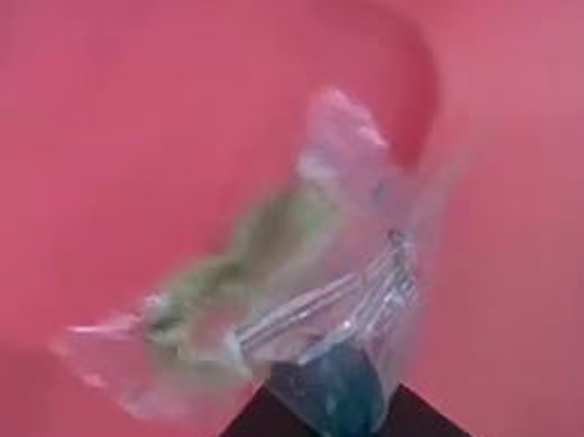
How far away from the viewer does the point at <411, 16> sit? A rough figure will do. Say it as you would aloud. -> sixteen centimetres
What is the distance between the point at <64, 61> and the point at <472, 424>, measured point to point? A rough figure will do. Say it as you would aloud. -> thirteen centimetres
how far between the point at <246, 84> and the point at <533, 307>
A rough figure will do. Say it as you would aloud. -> nine centimetres
